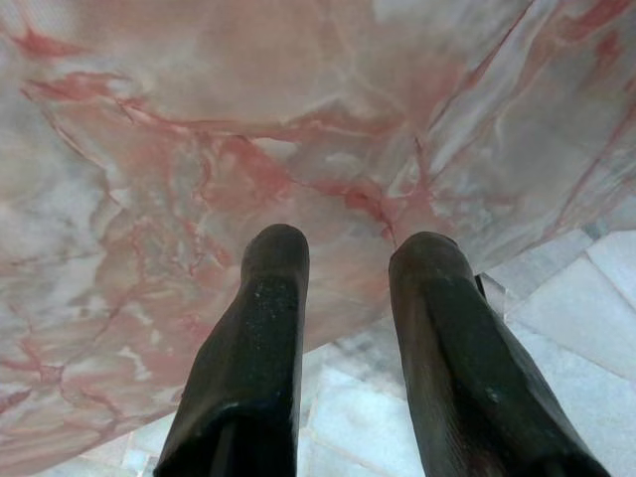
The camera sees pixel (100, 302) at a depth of 11.1 inches.
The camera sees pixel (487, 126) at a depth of 12.5 inches.
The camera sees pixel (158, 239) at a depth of 10.2 inches.
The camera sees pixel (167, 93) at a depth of 7.4 inches.
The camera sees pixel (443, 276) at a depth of 3.1 inches.
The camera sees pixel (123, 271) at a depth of 10.5 inches.
